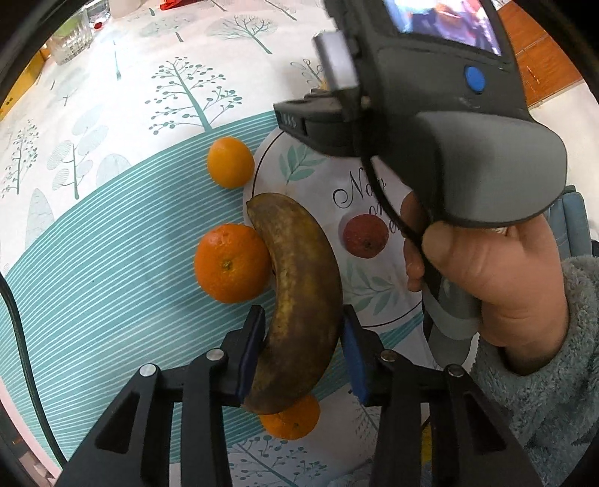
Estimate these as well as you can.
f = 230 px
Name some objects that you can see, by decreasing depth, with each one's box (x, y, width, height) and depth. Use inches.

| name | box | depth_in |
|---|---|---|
| white round plate | [243, 128, 178, 205] | 7.0 |
| dark red fruit | [343, 214, 46, 44] | 5.9 |
| orange fruit | [207, 137, 48, 52] | 5.2 |
| orange fruit | [194, 224, 78, 79] | 4.7 |
| orange fruit | [259, 394, 61, 46] | 4.5 |

